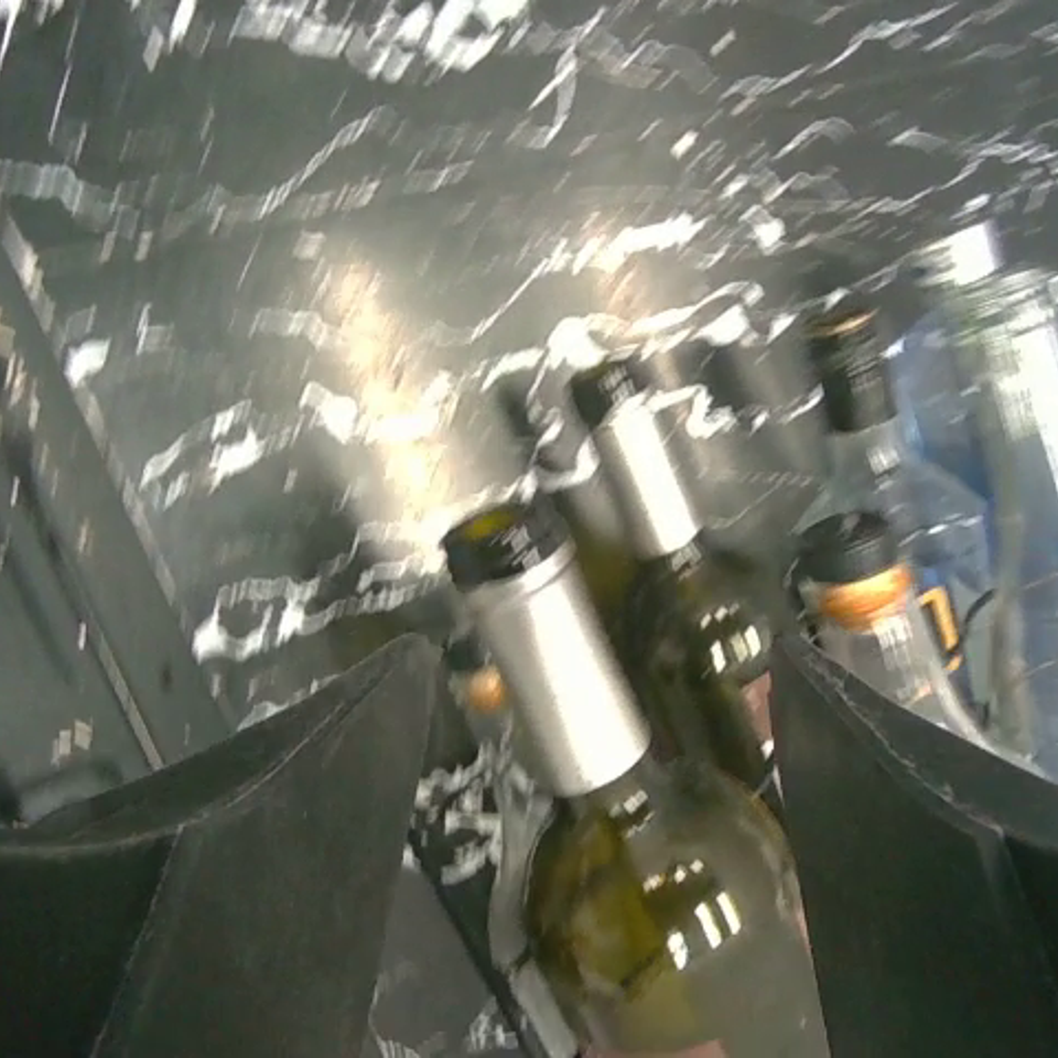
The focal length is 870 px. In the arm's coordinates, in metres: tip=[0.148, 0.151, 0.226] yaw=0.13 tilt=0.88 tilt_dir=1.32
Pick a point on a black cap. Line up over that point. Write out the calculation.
Black cap: at (849, 549)
Spot straight below the gripper: (512, 613)
Error right in the image ≈ 0.095 m
Error up in the image ≈ 0.012 m
Image right, in the arm's axes = (cos(yaw), sin(yaw)) = (cos(0.13), sin(0.13)) = (0.992, 0.130)
Image up, in the arm's axes = (-sin(yaw), cos(yaw)) = (-0.130, 0.992)
Move = error right * image right + error up * image up = 0.095 * (0.992, 0.130) + 0.012 * (-0.130, 0.992) = (0.093, 0.024) m
Goal = tip + move = (0.148, 0.151) + (0.093, 0.024) = (0.241, 0.175) m
Distance to move = sqrt(0.093^2 + 0.024^2) = 0.096 m
Lined up before the move (within 0.02 m)? 0.096 >= 0.02, so no
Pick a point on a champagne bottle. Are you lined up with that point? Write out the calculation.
Champagne bottle: at (697, 638)
Spot straight below the gripper: (512, 613)
Error right in the image ≈ 0.104 m
Error up in the image ≈ -0.029 m
Image right, in the arm's axes = (cos(yaw), sin(yaw)) = (cos(0.13), sin(0.13)) = (0.992, 0.130)
Image up, in the arm's axes = (-sin(yaw), cos(yaw)) = (-0.130, 0.992)
Move = error right * image right + error up * image up = 0.104 * (0.992, 0.130) + (-0.029) * (-0.130, 0.992) = (0.107, -0.015) m
Goal = tip + move = (0.148, 0.151) + (0.107, -0.015) = (0.255, 0.136) m
Distance to move = sqrt(0.107^2 + (-0.015)^2) = 0.108 m
Lined up (within 0.02 m)? 0.108 >= 0.02, so no
